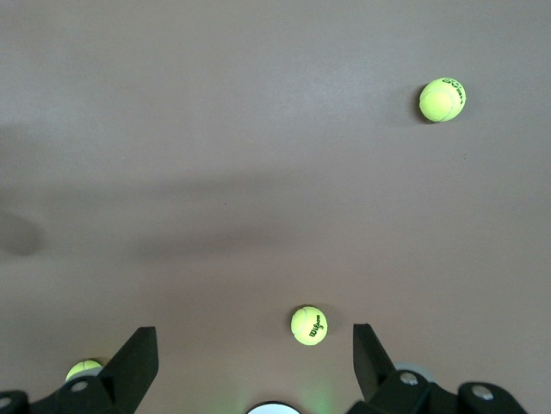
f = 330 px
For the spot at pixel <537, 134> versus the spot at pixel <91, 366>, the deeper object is the spot at pixel <91, 366>.
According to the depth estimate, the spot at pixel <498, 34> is 53.3 cm from the camera.
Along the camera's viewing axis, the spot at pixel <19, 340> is 67.9 cm out.
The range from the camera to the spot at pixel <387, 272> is 63.5 cm.
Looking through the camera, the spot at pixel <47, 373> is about 69.8 cm away.
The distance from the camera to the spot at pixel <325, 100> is 56.1 cm.
